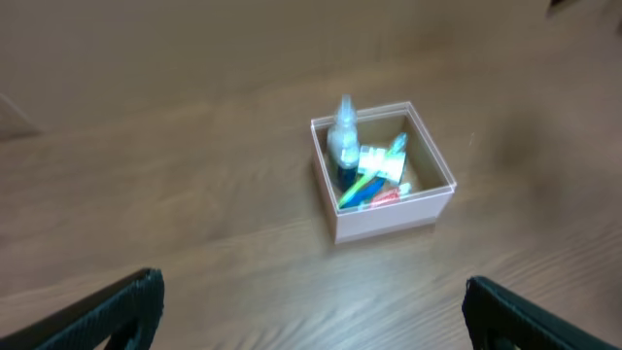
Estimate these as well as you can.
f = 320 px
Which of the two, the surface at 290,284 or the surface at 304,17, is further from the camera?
the surface at 304,17
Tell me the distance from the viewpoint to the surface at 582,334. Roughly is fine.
about 6 cm
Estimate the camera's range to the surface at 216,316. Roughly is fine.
about 48 cm
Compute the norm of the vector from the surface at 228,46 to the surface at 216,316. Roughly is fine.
about 52 cm
